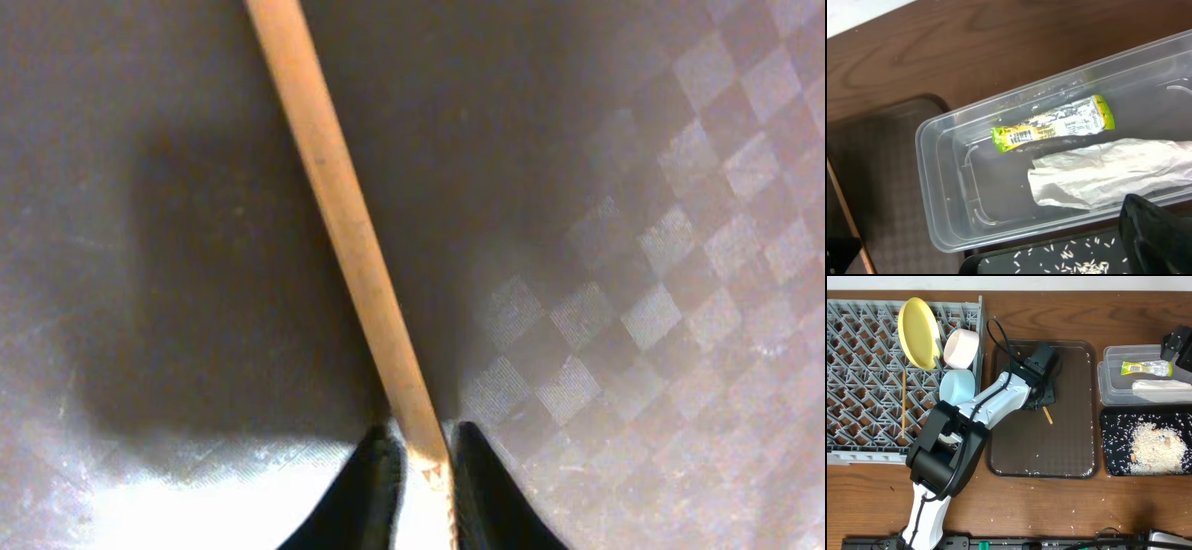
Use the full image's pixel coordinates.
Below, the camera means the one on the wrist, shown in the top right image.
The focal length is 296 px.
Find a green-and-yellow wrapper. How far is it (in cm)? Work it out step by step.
Position in the image: (1054, 121)
Endpoints: (992, 140), (1111, 110)
Apparent span = √((1111 − 992)² + (140 − 110)²) = 123 px
Physical span ≈ 13.6 cm
Depth = focal length × physical span / apparent span = 296 × 13.6 / 123 = 32.7 cm
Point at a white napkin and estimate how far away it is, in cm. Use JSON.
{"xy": [1126, 168], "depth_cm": 30.7}
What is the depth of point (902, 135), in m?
0.441
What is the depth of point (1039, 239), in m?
0.342
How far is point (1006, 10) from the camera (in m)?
0.445
